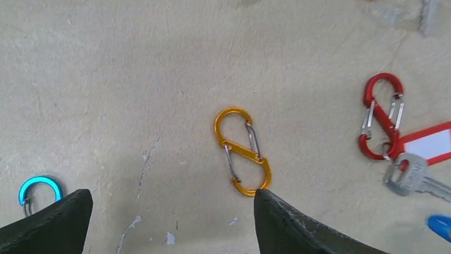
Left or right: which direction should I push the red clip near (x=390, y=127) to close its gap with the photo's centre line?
Left.
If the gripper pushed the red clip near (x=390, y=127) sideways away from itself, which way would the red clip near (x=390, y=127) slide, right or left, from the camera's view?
Right.
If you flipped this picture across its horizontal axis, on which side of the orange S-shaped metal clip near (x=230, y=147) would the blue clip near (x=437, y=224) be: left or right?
Right.
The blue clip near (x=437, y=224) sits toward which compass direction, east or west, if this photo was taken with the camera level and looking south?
West.
